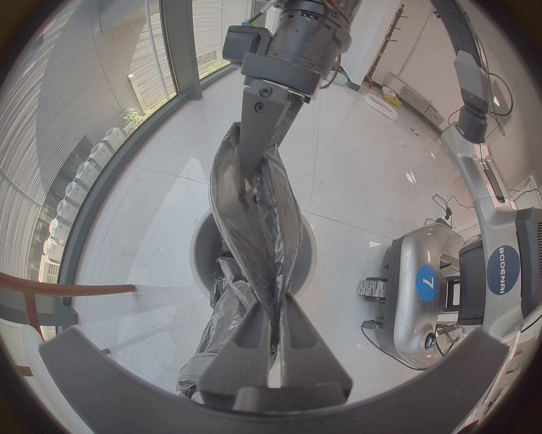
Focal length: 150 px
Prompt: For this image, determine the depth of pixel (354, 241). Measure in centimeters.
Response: Depth: 55.3 cm.

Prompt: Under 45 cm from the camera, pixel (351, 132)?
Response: Nope.

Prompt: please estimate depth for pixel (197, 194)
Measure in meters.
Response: The camera is 0.520 m from pixel (197, 194).

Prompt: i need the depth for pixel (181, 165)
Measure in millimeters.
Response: It's roughly 555 mm from the lens.

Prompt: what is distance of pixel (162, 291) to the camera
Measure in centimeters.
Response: Maybe 37.4 cm.

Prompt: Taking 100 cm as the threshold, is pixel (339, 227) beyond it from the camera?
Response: Nope.

